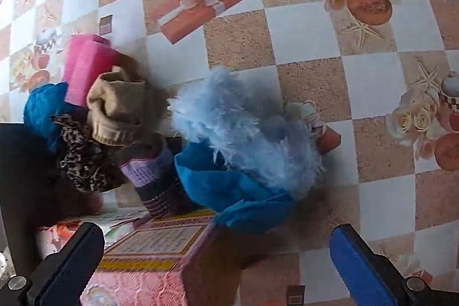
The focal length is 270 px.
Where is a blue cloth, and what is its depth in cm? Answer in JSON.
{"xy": [248, 206], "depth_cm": 18.9}
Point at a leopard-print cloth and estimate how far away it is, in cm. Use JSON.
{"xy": [88, 166], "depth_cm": 25.6}
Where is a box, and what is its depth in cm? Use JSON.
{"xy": [159, 294], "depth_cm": 12.8}
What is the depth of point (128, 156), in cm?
23.4
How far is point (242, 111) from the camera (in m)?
0.20
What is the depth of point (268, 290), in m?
0.26
